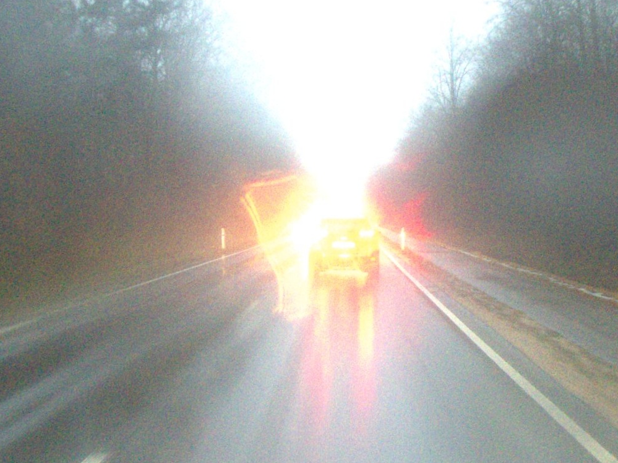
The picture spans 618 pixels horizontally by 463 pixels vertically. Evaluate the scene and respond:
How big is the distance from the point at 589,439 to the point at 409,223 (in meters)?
42.3

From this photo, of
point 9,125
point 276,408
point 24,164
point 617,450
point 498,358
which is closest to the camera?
point 617,450

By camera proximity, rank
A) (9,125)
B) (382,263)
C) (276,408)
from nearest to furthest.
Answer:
(276,408)
(382,263)
(9,125)

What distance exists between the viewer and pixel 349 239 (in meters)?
23.4

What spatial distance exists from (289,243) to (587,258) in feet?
56.2

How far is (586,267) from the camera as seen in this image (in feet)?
122

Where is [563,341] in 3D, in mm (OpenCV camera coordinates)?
(3460, 1425, 13435)

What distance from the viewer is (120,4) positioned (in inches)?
2618

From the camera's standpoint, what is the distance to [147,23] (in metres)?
65.3

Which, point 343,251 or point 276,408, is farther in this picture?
point 343,251

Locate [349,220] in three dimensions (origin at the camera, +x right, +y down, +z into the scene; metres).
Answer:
(0.97, -0.24, 23.55)

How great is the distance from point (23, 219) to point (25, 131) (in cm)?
386

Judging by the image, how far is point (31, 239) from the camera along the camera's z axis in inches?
1368

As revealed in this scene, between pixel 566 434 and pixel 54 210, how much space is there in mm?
33449

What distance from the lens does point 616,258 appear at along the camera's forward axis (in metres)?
34.0

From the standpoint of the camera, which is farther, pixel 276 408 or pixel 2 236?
pixel 2 236

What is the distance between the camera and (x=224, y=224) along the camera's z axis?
49553 millimetres

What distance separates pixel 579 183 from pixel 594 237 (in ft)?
24.1

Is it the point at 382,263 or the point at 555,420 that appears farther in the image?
the point at 382,263

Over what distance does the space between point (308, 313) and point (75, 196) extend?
17559 millimetres

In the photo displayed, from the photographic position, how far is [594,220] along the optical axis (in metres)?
37.1

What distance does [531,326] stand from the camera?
1478 centimetres

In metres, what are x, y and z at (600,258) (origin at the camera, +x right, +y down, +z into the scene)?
(10.85, 0.96, 36.64)
